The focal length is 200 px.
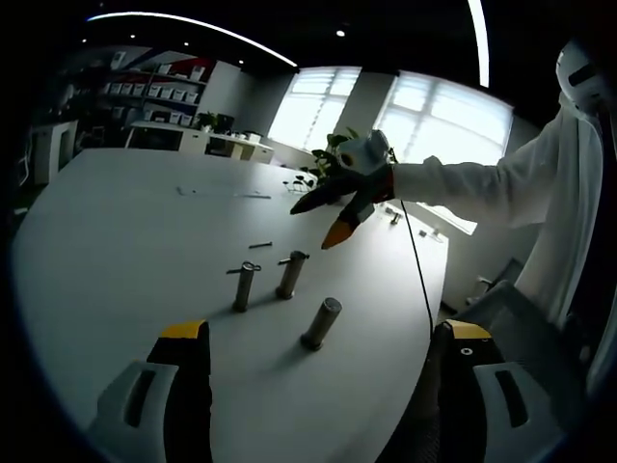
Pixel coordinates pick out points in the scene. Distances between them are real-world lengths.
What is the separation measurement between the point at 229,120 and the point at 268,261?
391.3 cm

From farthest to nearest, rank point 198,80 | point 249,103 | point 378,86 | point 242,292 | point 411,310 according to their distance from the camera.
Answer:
1. point 249,103
2. point 198,80
3. point 378,86
4. point 411,310
5. point 242,292

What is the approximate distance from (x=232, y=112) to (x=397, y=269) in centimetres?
565.4

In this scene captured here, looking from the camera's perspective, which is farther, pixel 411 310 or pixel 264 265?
pixel 411 310

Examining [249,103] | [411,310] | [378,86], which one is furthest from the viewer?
[249,103]

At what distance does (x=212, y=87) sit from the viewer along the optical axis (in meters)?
3.528

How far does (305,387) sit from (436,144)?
9.083 ft

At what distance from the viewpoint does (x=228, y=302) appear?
210 millimetres

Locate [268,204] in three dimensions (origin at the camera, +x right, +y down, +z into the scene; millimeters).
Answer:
(-150, -90, 568)

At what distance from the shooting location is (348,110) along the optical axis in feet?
8.988

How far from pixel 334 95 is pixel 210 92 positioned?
3.218 metres

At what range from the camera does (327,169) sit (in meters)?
0.866

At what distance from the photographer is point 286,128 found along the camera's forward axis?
367.4 centimetres

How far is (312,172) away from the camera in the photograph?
851 mm

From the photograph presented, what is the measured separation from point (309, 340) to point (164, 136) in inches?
190.02

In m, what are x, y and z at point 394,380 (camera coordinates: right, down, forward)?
(0.088, 0.173, 0.185)

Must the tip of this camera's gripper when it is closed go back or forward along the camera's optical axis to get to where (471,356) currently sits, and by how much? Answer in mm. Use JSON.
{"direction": "back", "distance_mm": 58}

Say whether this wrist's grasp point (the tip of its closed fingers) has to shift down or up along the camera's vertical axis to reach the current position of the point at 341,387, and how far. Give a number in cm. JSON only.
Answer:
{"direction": "down", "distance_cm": 9.5}

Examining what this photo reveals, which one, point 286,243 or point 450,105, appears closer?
point 286,243

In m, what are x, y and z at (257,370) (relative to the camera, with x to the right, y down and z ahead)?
(-0.058, 0.125, 0.151)

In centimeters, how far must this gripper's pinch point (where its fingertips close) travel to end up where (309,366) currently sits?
9.8

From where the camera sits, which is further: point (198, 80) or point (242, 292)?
point (198, 80)

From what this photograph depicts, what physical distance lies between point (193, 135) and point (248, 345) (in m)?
2.989

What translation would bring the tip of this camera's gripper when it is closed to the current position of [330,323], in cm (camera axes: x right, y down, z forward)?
(0.6, 2.8, 7.0)

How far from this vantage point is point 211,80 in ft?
11.156

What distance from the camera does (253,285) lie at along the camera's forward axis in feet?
0.838

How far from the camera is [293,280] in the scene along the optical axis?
251 millimetres
